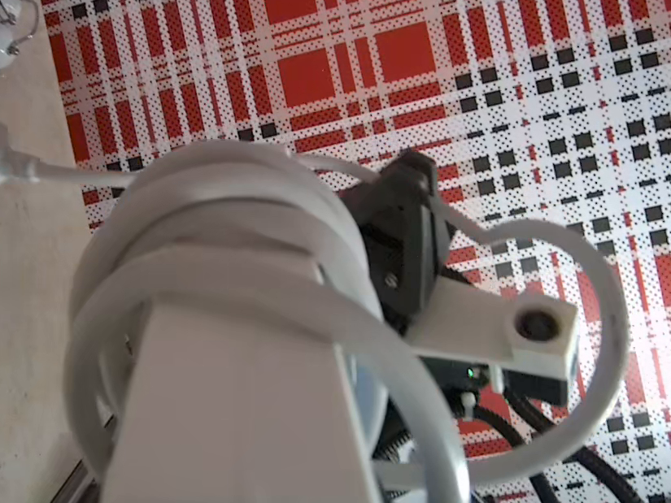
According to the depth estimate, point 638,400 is 0.872 m from the camera.
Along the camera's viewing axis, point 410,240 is 0.285 m out.
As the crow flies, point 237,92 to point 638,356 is 0.650 m.
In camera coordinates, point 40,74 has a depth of 0.617 m.
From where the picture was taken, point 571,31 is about 0.782 m away.
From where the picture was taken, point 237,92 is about 0.763 m away.
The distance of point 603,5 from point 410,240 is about 0.664 m.
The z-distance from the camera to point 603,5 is 0.780 m.
